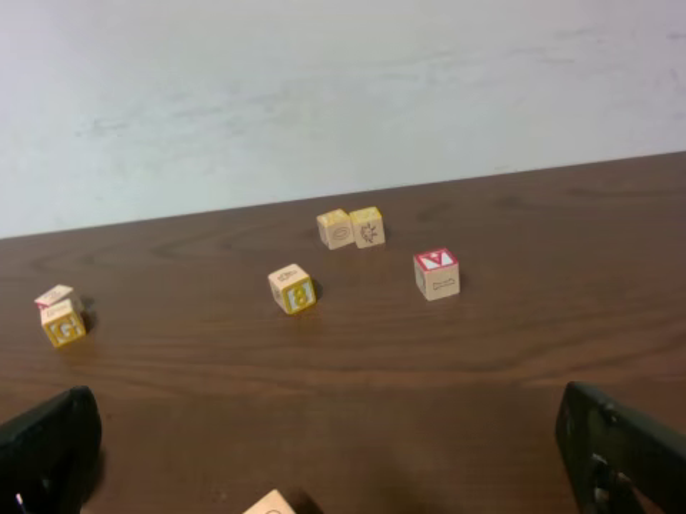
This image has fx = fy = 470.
The sideways correction needed to align the end effector with the block @ column 289, row 280 is 1.1 inches to the left.
The approach-axis offset between the TCP and the block @ column 289, row 280 is 11.5 inches.
